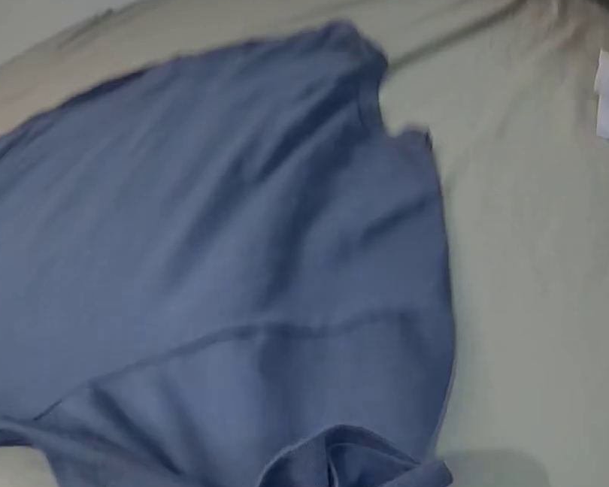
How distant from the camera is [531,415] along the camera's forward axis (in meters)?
0.162

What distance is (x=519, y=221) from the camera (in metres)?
0.245

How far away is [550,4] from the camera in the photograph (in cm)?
60.3

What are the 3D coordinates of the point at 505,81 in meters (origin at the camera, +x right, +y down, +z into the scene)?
(0.195, -0.172, 0.386)

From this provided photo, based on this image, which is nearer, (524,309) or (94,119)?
(524,309)

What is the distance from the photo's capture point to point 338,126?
0.351 m

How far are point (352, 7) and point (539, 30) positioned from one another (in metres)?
0.291

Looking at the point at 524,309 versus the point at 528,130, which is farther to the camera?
the point at 528,130

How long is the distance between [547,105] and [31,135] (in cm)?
64.9

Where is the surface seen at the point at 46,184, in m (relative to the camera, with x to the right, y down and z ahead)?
(-0.279, -0.077, 0.416)

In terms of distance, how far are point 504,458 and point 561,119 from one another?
0.997 ft

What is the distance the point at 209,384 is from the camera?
0.657ft

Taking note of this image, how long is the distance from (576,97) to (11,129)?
2.597 feet

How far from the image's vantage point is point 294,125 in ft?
1.170

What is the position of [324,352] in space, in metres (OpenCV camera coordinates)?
(0.010, 0.054, 0.206)

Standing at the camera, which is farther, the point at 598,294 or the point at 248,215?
the point at 248,215

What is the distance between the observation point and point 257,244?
26.4 cm

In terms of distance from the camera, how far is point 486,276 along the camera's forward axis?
0.725 ft

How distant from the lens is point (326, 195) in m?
0.293

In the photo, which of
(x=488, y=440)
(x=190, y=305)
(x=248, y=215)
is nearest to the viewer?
(x=488, y=440)

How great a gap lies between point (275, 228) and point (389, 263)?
0.079 m

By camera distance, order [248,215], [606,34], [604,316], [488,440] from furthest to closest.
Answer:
[606,34] > [248,215] > [604,316] > [488,440]

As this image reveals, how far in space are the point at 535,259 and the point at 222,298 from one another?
0.594 ft
